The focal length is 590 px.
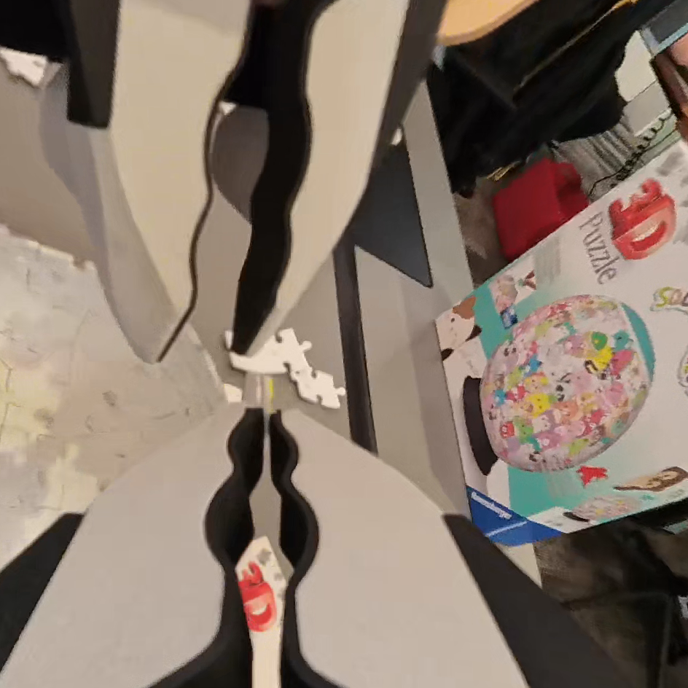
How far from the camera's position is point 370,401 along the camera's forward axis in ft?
1.316

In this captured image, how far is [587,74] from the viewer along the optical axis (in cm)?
151.1

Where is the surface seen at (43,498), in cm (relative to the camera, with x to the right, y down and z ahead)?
(-10.1, 5.4, 18.1)

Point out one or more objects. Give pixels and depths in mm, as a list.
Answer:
- puzzle box [630,369]: 371 mm

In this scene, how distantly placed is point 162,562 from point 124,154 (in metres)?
0.080

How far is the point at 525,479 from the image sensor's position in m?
0.391

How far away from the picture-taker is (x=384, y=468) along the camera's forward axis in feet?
0.344

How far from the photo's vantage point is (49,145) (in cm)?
15.3

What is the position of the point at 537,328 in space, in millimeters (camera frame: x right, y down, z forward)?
(131, -1, 433)

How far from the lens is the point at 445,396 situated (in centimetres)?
46.8

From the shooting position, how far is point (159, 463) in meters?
0.100

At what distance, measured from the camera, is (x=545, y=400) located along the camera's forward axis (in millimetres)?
404
